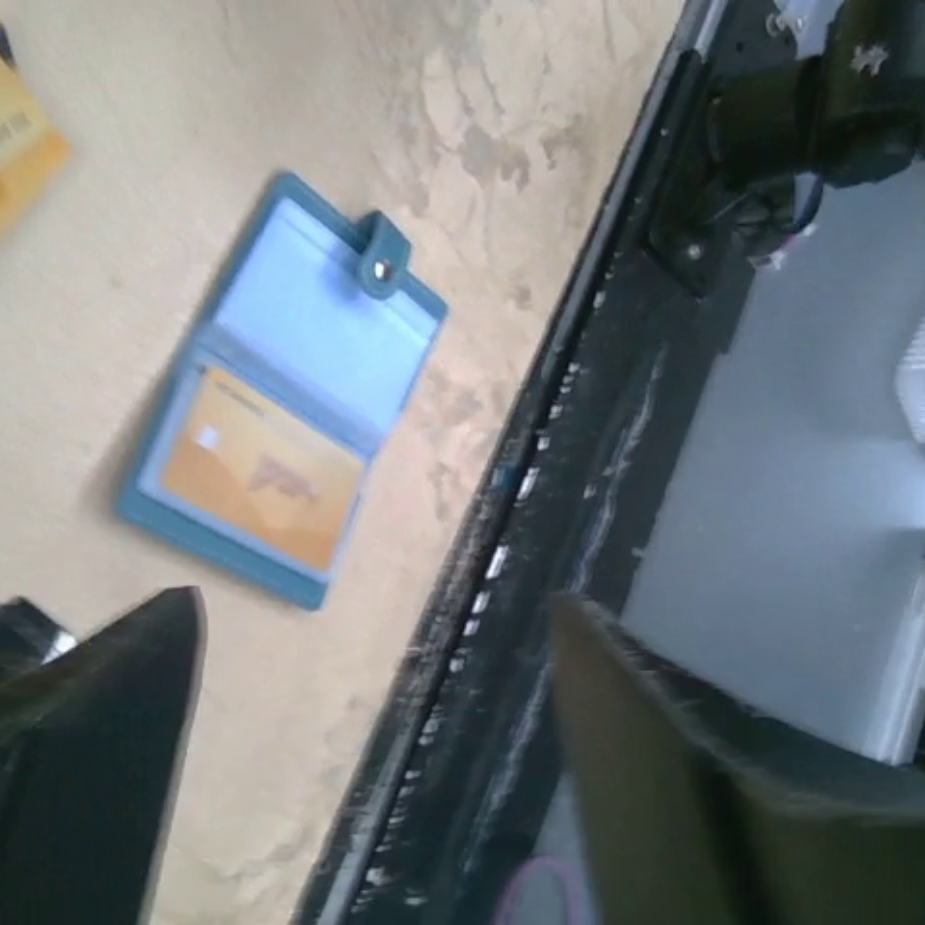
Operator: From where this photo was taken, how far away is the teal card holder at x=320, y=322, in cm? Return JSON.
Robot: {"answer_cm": 35.3}
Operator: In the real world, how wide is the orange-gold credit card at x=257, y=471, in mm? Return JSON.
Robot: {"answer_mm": 54}
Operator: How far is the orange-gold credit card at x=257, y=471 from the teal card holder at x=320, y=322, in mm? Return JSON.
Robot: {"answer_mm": 69}
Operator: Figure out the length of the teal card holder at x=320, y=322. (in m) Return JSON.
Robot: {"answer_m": 0.159}
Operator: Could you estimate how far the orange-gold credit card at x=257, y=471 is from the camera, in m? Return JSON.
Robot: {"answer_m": 0.336}
